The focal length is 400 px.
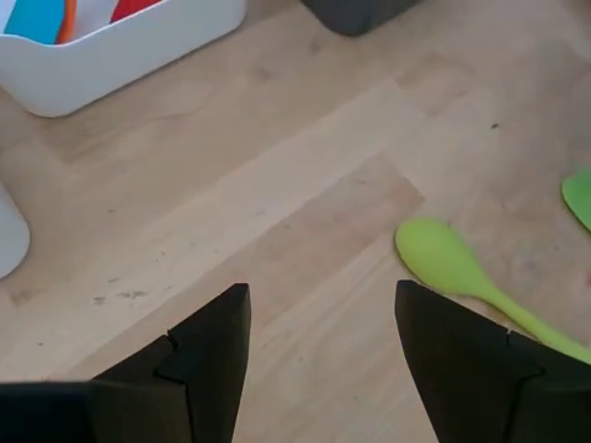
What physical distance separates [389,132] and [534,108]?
13.0 centimetres

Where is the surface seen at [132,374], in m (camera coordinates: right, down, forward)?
(-0.025, 0.023, 0.059)

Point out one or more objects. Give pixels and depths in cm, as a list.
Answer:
- green spoon (452, 263): 26.4 cm

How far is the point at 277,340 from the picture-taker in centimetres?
23.0

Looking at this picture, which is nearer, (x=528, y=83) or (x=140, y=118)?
(x=140, y=118)

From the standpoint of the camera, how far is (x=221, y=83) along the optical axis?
0.288 m

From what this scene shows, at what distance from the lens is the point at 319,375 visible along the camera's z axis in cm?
22.8

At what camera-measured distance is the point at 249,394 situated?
8.60 inches

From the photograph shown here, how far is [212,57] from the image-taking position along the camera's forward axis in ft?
0.965

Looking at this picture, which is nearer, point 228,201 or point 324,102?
point 228,201

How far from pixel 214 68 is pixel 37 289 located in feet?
0.618

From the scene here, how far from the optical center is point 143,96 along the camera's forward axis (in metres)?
0.269

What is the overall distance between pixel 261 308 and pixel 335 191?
0.306 feet

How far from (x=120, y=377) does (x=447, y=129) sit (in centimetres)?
30.0

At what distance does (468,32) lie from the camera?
0.344 meters

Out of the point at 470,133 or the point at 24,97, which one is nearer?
the point at 24,97

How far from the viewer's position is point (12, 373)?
7.76 inches

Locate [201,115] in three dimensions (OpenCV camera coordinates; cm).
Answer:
(-6.6, -7.4, 27.6)
